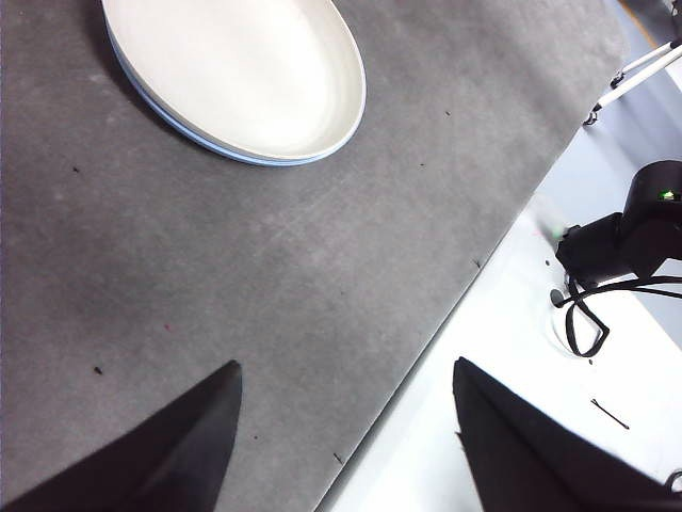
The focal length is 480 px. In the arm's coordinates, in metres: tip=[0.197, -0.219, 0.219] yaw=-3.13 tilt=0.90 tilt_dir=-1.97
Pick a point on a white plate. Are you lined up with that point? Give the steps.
White plate: pixel (259, 79)
Where the gripper would land if lowered vertically: (198, 439)
Error right in the image ≈ 0.009 m
Error up in the image ≈ 0.264 m
Image right, in the arm's axes = (cos(yaw), sin(yaw)) = (cos(-3.13), sin(-3.13)) = (-1.000, -0.012)
Image up, in the arm's axes = (-sin(yaw), cos(yaw)) = (0.012, -1.000)
Move = error right · image right + error up · image up = 0.009 · (-1.000, -0.012) + 0.264 · (0.012, -1.000) = (-0.006, -0.264) m
Goal = tip + move = (0.197, -0.219) + (-0.006, -0.264) = (0.191, -0.483) m
Length of the move = √((-0.006)² + (-0.264)²) = 0.264 m
Lined up (within 0.02 m)? 0.264 ≥ 0.02, so no
